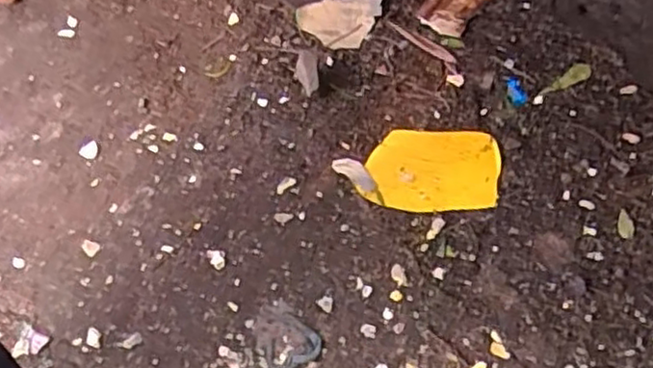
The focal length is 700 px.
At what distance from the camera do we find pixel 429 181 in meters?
1.087

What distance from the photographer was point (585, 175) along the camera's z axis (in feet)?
3.536

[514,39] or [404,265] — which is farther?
[514,39]

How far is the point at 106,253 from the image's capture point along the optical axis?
1.061 metres

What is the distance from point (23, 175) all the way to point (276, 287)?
46.4 cm

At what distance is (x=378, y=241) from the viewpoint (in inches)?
41.25

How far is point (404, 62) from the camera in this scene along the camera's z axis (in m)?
1.201

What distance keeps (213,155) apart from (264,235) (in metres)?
0.167

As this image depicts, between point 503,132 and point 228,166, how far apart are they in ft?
1.468

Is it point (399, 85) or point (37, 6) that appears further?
point (37, 6)

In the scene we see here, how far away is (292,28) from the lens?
4.075 ft

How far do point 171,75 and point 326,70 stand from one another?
10.59 inches

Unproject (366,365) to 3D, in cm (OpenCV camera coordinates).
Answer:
(5.5, 24.8, 95.4)

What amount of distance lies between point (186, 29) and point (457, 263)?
64.6 cm

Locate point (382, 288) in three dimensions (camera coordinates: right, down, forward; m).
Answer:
(0.081, 0.151, 1.008)

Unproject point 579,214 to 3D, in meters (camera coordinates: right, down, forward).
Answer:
(0.380, 0.046, 1.049)

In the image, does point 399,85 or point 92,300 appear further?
point 399,85

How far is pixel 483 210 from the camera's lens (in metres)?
1.059

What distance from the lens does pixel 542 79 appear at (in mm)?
1158

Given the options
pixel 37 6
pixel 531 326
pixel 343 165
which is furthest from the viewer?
pixel 37 6

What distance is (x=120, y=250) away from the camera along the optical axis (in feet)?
3.493

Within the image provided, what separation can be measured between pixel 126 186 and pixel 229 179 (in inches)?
6.60

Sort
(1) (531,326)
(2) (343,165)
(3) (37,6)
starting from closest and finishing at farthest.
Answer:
(1) (531,326), (2) (343,165), (3) (37,6)
